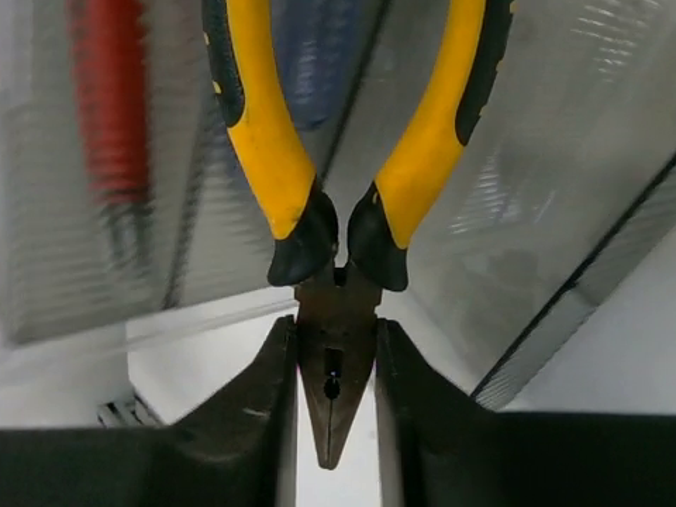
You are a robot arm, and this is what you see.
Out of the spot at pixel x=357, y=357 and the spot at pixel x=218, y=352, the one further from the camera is the spot at pixel x=218, y=352.
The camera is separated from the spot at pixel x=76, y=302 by 17.3 cm.
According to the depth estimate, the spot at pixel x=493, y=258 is 21.6 cm from the camera.
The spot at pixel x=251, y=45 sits 10.0 cm from the camera.
